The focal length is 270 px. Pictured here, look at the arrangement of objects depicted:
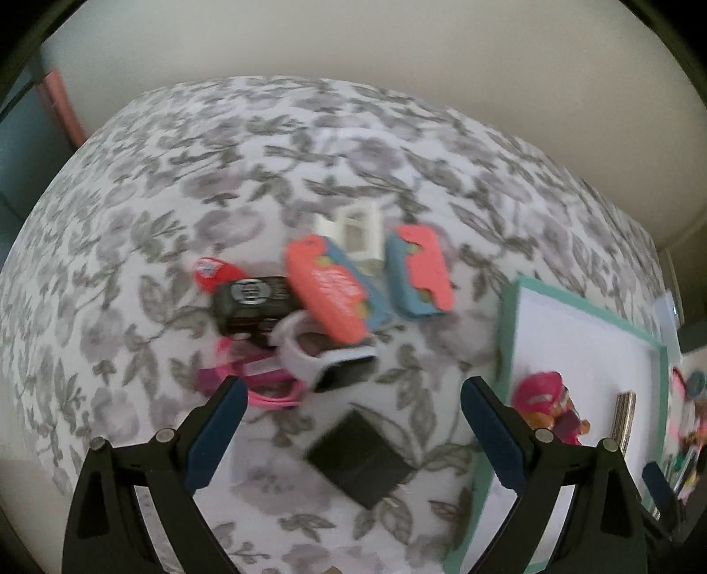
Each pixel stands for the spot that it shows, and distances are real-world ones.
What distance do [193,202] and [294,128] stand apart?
0.494ft

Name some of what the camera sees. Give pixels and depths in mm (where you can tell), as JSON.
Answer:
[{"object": "black can", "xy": [251, 304], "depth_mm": 146}, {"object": "white smartwatch", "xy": [327, 360], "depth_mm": 137}, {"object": "black square block", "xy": [360, 457], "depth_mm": 132}, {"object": "tray", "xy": [507, 345], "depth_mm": 167}, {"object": "pink band", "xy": [264, 389]}]

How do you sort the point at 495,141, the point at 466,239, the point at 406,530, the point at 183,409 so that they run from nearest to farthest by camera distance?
the point at 406,530 < the point at 183,409 < the point at 466,239 < the point at 495,141

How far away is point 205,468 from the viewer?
2.64 inches

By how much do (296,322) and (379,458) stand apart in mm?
91

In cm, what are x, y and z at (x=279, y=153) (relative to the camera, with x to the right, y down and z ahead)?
(-7.8, -16.2, 25.4)

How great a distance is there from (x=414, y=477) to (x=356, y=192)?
0.771ft

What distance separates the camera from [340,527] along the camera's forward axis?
13.5 centimetres

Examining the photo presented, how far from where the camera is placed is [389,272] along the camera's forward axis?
197mm

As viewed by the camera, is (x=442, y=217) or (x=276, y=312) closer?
(x=276, y=312)

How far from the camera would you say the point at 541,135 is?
303mm

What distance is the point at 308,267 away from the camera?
154 millimetres

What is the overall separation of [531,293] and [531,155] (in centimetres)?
25.8

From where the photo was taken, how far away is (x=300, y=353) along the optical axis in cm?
13.9

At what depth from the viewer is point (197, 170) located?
0.805 feet

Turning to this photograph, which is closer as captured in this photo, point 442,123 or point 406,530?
point 406,530

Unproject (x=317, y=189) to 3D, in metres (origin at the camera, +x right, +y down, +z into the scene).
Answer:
(-0.032, -0.106, 0.235)

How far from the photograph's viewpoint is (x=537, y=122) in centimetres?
28.9
